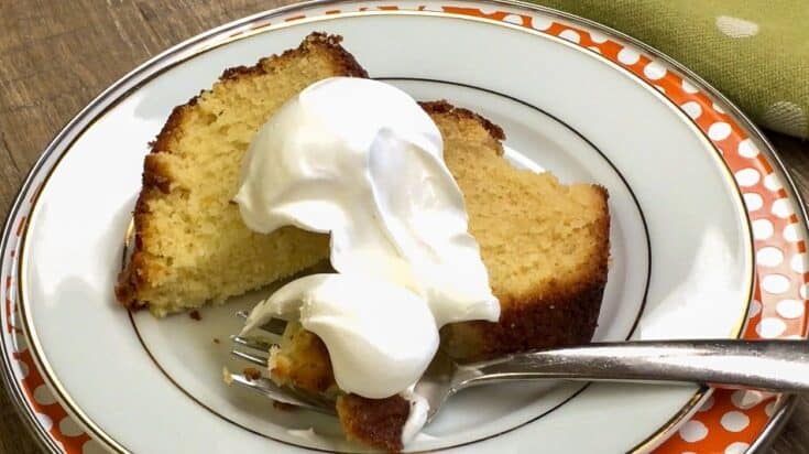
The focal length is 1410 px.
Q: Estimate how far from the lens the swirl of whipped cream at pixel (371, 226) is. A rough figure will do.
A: About 14 inches.
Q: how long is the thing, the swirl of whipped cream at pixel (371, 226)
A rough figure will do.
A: It's about 4 inches long.
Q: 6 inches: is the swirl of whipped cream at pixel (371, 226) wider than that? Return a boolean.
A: False
